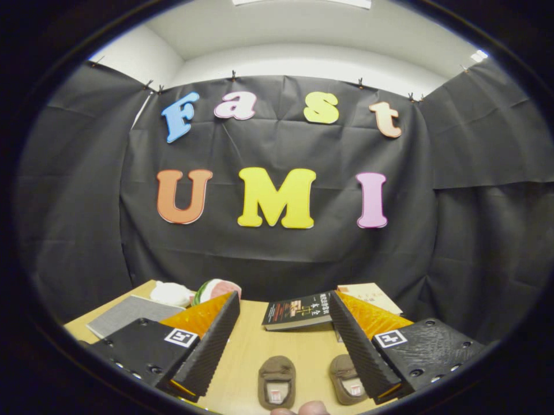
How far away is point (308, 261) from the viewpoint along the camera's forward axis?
2.675 feet

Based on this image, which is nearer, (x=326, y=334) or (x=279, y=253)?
(x=326, y=334)

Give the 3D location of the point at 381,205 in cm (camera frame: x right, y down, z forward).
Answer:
(50.8, -1.3, 81.2)

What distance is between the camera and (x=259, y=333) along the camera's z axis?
473 millimetres

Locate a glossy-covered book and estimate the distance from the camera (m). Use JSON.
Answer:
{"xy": [295, 312], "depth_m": 0.519}

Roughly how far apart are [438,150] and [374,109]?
0.469 meters

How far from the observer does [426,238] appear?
2.489 ft

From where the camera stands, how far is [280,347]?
396 millimetres

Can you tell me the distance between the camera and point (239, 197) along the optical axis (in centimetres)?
87.1

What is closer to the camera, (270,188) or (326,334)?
(326,334)

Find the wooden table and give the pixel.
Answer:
(253, 351)

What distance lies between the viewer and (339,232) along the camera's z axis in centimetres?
81.8

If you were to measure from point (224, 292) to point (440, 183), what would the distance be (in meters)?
1.204

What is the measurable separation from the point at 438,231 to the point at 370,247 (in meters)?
0.445

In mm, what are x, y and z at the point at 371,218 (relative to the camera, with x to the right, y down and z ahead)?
(452, 61, 813)

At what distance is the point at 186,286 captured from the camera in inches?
32.69

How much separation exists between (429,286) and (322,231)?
77.1cm

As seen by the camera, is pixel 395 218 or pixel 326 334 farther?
pixel 395 218

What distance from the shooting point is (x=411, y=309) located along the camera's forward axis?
0.733 m
